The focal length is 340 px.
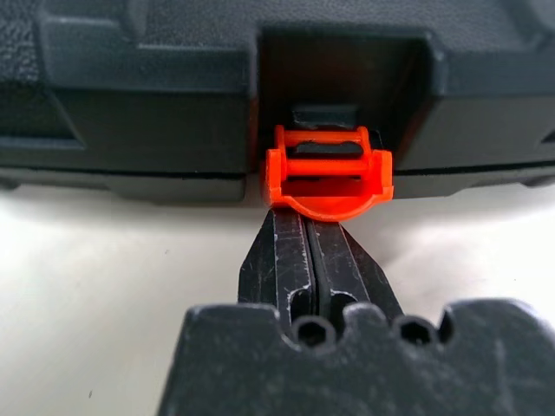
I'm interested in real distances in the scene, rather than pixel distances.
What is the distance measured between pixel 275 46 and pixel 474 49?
0.04m

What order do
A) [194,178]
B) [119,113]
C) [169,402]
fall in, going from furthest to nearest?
[194,178]
[119,113]
[169,402]

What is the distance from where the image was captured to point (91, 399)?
0.09 meters

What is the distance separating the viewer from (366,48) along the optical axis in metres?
0.06

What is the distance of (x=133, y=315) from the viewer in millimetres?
97

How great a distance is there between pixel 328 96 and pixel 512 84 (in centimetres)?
3.4

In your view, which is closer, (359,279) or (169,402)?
(169,402)

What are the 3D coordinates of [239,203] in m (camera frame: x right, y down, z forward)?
(-0.011, -0.001, 0.107)

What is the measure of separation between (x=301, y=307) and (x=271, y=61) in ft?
0.15

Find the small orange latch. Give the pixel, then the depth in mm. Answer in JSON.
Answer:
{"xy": [326, 173], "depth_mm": 77}

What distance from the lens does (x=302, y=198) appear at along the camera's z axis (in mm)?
80

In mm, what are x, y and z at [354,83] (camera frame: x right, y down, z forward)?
(16, -25, 72)

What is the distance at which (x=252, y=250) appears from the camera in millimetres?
73

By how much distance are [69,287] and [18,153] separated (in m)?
0.04

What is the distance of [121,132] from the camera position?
0.07 meters

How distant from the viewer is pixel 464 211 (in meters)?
0.11

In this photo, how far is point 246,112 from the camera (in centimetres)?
6.4

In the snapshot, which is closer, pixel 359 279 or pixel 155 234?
pixel 359 279
